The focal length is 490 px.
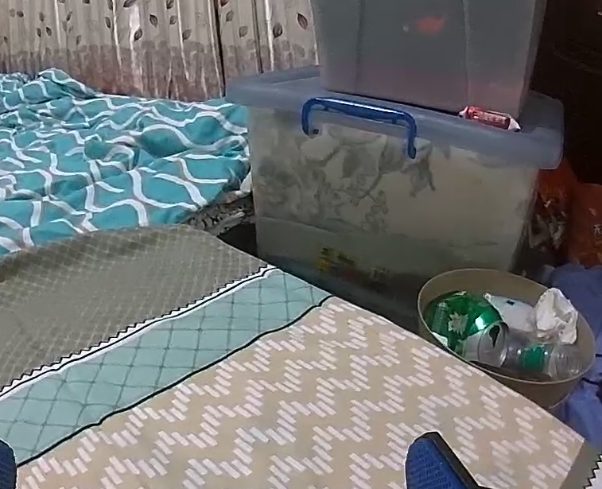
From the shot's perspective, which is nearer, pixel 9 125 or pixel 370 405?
pixel 370 405

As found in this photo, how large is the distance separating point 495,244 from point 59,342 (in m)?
0.528

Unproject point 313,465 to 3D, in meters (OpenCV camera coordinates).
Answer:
(0.012, 0.145, 0.300)

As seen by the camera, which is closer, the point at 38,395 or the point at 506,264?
the point at 38,395

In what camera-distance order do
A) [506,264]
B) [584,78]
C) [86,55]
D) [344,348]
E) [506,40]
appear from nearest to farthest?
[344,348] < [506,40] < [506,264] < [584,78] < [86,55]

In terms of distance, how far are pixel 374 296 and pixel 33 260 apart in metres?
0.465

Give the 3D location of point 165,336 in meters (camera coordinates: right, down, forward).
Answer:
(-0.122, 0.083, 0.423)

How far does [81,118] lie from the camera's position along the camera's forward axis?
126.9cm

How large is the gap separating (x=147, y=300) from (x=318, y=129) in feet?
1.050

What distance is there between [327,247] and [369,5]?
0.357 meters

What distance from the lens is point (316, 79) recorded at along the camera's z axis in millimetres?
761

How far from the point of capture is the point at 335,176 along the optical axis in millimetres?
665

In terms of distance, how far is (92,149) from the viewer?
39.19 inches

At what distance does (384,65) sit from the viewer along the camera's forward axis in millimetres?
645

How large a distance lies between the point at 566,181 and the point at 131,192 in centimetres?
111.8

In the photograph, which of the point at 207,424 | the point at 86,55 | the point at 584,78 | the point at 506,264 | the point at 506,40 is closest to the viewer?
the point at 207,424

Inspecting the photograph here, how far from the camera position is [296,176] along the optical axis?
70.4 centimetres

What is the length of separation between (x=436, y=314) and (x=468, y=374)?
15.3 cm

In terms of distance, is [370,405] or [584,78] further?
[584,78]

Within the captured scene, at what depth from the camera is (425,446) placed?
0.340 feet

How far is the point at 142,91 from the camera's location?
5.515 feet

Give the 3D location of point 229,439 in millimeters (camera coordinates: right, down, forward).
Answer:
(-47, 135, 317)

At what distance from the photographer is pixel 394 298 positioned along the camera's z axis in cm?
69.0
